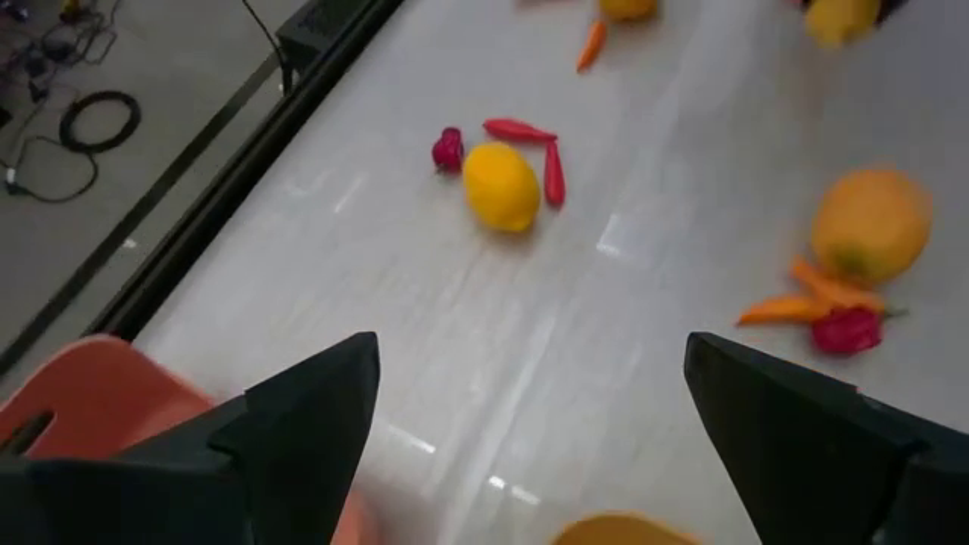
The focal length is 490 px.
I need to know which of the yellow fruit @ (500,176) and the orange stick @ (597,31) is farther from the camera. orange stick
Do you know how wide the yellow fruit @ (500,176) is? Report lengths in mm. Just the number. 50
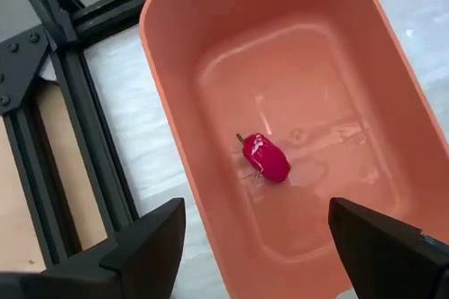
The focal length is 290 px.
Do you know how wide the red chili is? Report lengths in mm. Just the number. 22
